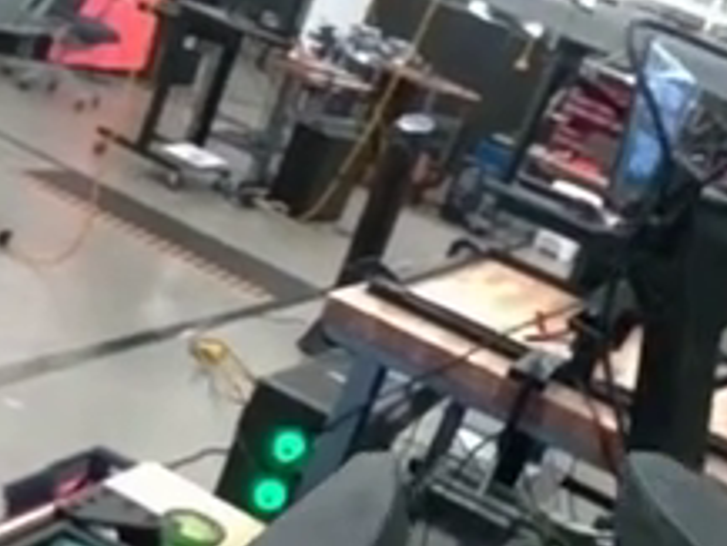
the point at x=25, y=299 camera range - 145.4 inches
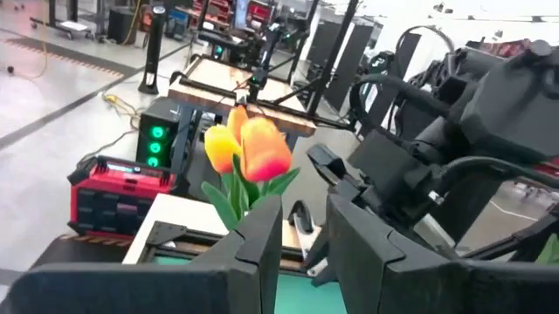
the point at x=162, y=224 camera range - 20.9 inches
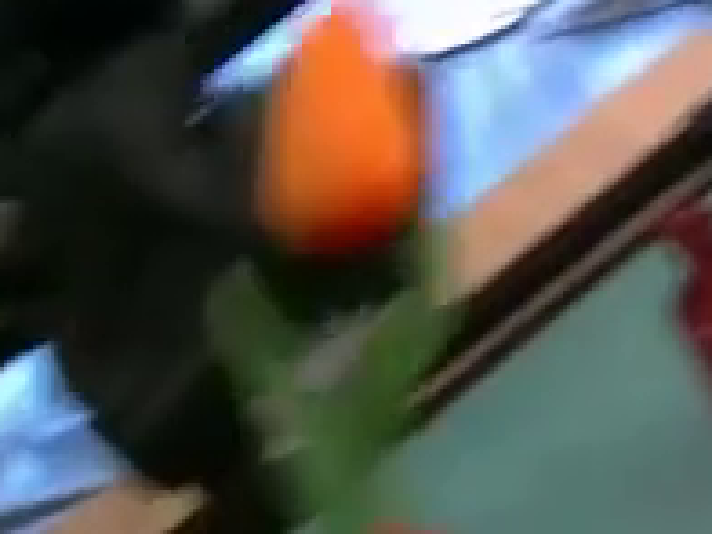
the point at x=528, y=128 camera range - 101.2 inches
